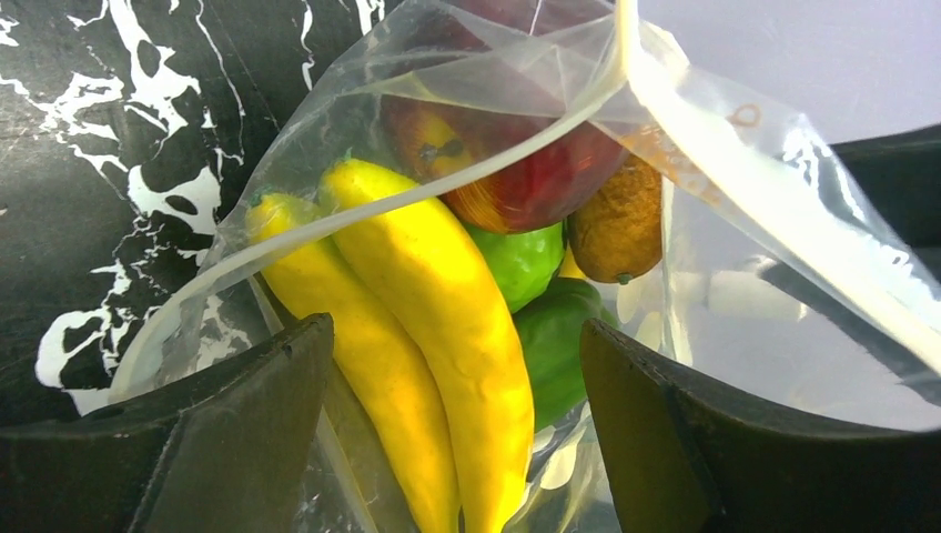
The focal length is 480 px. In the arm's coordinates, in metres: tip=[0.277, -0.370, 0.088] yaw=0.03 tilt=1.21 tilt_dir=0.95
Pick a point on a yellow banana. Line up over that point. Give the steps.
Yellow banana: at (315, 283)
Spot straight below the gripper: (454, 328)
Offset right in the picture ≈ -0.025 m
Offset up in the picture ≈ 0.014 m
Picture right, in the arm's axes = (cos(yaw), sin(yaw)) = (cos(0.03), sin(0.03)) = (1.000, 0.030)
Picture up, in the arm's axes = (-sin(yaw), cos(yaw)) = (-0.030, 1.000)
Move = offset right * picture right + offset up * picture up = -0.025 * (1.000, 0.030) + 0.014 * (-0.030, 1.000) = (-0.025, 0.013) m
Target = tip + move = (0.277, -0.370) + (-0.025, 0.013) = (0.252, -0.357) m
Distance to move = sqrt((-0.025)^2 + 0.013^2) = 0.028 m
Lined up before moving (within 0.02 m)? 0.028 >= 0.02, so no
